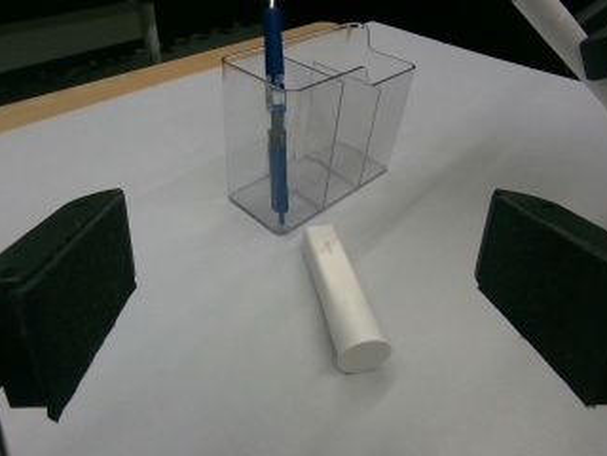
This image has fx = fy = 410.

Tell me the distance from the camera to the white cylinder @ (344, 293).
About 8.5 inches
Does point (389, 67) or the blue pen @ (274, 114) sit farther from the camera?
Point (389, 67)
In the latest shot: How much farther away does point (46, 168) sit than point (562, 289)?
About 9.3 inches
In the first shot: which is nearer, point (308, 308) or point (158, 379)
Point (158, 379)
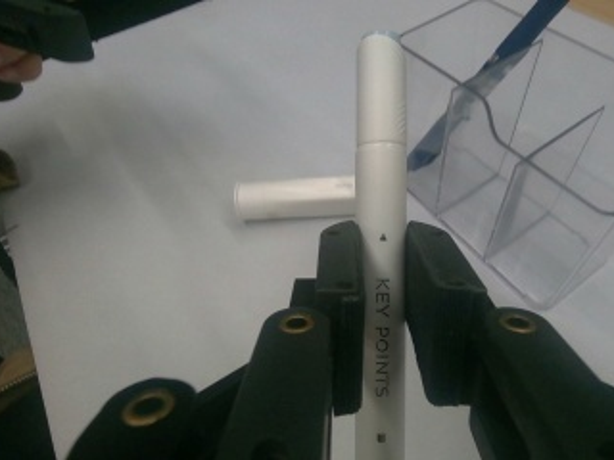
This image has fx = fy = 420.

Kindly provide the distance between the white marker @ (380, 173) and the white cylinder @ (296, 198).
About 6.9 inches
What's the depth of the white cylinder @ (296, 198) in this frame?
About 10.2 inches
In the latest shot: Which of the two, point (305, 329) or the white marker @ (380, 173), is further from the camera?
The white marker @ (380, 173)
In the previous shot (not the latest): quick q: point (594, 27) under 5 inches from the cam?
No
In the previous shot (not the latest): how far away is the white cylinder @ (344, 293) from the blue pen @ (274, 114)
About 4.1 inches
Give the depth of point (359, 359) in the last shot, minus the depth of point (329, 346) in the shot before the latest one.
-5.7 inches
